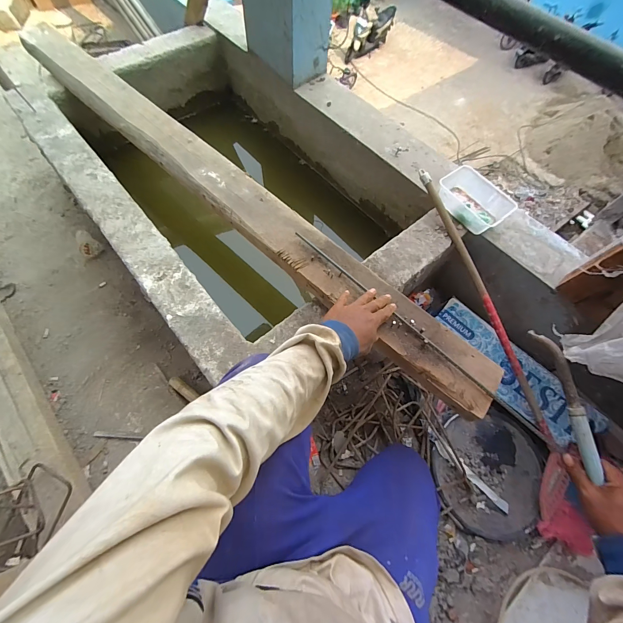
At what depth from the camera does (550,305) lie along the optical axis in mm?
711

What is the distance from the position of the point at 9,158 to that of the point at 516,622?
209.8 cm

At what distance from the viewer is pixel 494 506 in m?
0.744

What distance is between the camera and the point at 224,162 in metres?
0.718

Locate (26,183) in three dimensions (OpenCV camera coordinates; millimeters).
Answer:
(-1050, -474, 1101)

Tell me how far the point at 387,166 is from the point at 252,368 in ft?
2.385

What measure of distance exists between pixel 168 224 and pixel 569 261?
1.388 m

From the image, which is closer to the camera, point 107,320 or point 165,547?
point 165,547

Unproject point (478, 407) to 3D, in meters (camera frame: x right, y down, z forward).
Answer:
(0.287, 0.163, 0.520)

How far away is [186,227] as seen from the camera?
4.382 feet

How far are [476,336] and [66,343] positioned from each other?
3.864 ft

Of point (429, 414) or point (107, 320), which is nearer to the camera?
point (429, 414)

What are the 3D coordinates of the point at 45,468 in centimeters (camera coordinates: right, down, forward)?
(-60.9, 36.1, 68.9)

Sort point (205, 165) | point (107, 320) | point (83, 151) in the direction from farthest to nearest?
point (107, 320) > point (83, 151) > point (205, 165)

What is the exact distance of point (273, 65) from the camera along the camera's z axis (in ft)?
3.063

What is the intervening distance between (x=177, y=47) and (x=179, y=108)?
0.583ft

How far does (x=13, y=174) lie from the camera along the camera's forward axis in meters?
1.113

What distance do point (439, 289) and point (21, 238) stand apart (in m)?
1.415

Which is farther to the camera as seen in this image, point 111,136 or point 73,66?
point 111,136

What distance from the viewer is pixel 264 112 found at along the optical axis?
3.673 feet

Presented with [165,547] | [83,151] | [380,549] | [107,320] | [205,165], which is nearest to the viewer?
[165,547]

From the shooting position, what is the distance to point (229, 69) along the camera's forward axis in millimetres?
1113

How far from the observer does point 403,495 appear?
570mm
